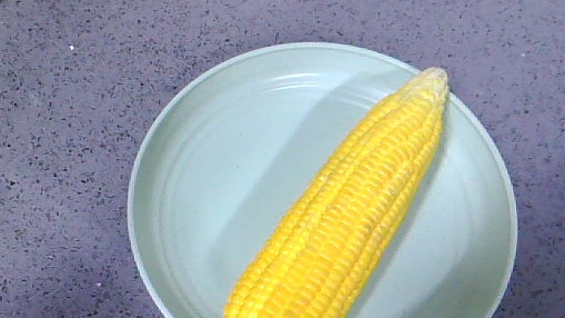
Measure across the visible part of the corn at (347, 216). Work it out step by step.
Real span ≈ 4.6 cm
Edges: (305, 190), (388, 242)
Apparent span = √((388 − 305)² + (242 − 190)²) = 98 px
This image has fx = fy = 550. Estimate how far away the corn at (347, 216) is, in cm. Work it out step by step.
Distance from the camera = focal length × real span / apparent span = 550 × 4.6 / 98 = 25.8 cm
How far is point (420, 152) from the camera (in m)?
0.27
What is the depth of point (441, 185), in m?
0.30
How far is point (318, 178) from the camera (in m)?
0.27
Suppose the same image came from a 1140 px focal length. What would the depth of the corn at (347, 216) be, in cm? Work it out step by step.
Distance from the camera = focal length × real span / apparent span = 1140 × 4.6 / 98 = 53.5 cm
